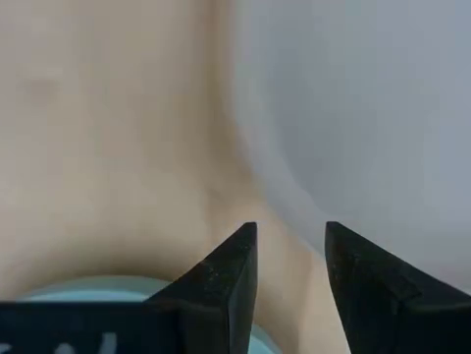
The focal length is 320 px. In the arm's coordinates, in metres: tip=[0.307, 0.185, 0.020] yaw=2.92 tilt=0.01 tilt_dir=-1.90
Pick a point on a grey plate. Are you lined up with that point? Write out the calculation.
Grey plate: at (424, 129)
Where the gripper would land: (290, 206)
Offset right in the image ≈ 0.050 m
Offset up in the image ≈ 0.032 m
Image right, in the arm's axes = (cos(yaw), sin(yaw)) = (cos(2.92), sin(2.92)) = (-0.976, 0.220)
Image up, in the arm's axes = (-sin(yaw), cos(yaw)) = (-0.220, -0.976)
Move = offset right × image right + offset up × image up = 0.050 × (-0.976, 0.220) + 0.032 × (-0.220, -0.976) = (-0.056, -0.020) m
Target = tip + move = (0.307, 0.185) + (-0.056, -0.020) = (0.251, 0.165) m
Length of the move = √((-0.056)² + (-0.020)²) = 0.059 m
Lined up (within 0.02 m)? 0.059 ≥ 0.02, so no
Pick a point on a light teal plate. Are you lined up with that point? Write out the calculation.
Light teal plate: at (101, 289)
Where the gripper would land: (290, 206)
Offset right in the image ≈ -0.078 m
Offset up in the image ≈ -0.033 m
Image right, in the arm's axes = (cos(yaw), sin(yaw)) = (cos(2.92), sin(2.92)) = (-0.976, 0.220)
Image up, in the arm's axes = (-sin(yaw), cos(yaw)) = (-0.220, -0.976)
Move = offset right × image right + offset up × image up = -0.078 × (-0.976, 0.220) + (-0.033) × (-0.220, -0.976) = (0.083, 0.015) m
Target = tip + move = (0.307, 0.185) + (0.083, 0.015) = (0.390, 0.200) m
Length of the move = √(0.083² + 0.015²) = 0.084 m
Lined up (within 0.02 m)? 0.084 ≥ 0.02, so no
